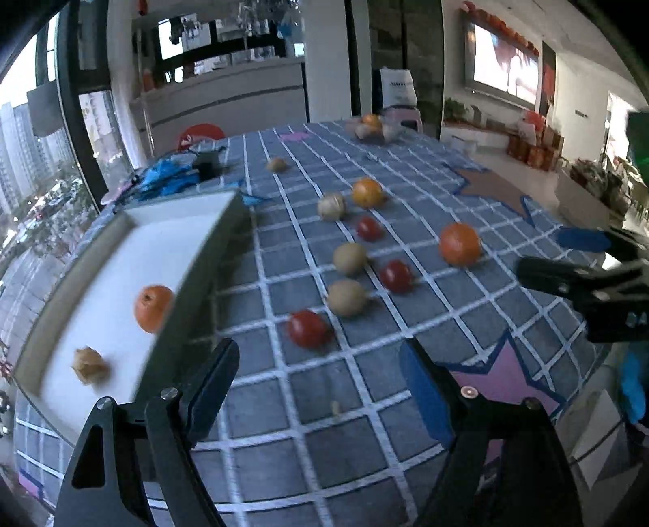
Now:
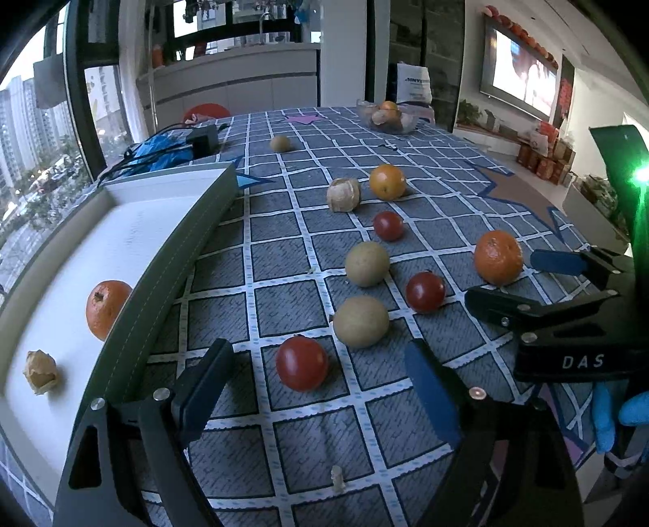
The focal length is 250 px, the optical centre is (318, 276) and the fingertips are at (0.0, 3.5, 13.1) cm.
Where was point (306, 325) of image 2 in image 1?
[307, 305]
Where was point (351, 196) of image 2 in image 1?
[337, 208]
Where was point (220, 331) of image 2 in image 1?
[243, 314]
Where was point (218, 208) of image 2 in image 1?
[231, 225]
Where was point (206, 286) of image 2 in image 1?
[229, 285]
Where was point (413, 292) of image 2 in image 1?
[386, 277]
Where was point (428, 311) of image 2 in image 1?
[400, 290]
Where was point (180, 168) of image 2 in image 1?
[191, 193]
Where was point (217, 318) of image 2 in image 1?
[240, 306]
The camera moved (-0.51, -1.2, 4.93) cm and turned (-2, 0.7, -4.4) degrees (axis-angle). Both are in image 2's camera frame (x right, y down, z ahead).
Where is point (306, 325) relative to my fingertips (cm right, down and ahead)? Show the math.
Match in image 1: (307, 305)
Lens distortion: small
With the camera's turn undone = (307, 305) rotated by (2, -0.7, 4.4) degrees = (302, 295)
Shift in y = 295 - 325 = -30 px
Pixels from centre = 295 - 276 = 19 px
Depth = (focal length * move down - pixels from centre * move ahead) / shift = (250 * (-1.2) - 19 * 4.93) / (-30) = (-300 - 93.67) / (-30) = -393.67 / (-30) = 13.1 cm
Right of the camera = (x - centre x) * depth / focal length = (306 - 318) * 13.1 / 250 = -0.6 cm
Down from the camera = (y - centre y) * depth / focal length = (325 - 276) * 13.1 / 250 = 2.6 cm
Offset = (right, down, depth) - fingertips = (-0.6, 2.6, 13.1) - (0.0, 3.5, 13.1) = (-0.6, -0.9, 0.0) cm
If I closed now, would that point be between the fingertips? yes
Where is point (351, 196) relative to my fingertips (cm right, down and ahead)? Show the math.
Match in image 1: (337, 208)
Lens distortion: too large to triangulate
Estimated depth ~ 18.7 cm
Right of the camera ~ 2.6 cm
Down from the camera ~ -6.3 cm
Offset = (right, down, depth) - fingertips = (2.6, -6.3, 18.7) - (0.0, 3.5, 13.1) = (2.6, -9.8, 5.6) cm
If I closed now, would that point be between the fingertips? no
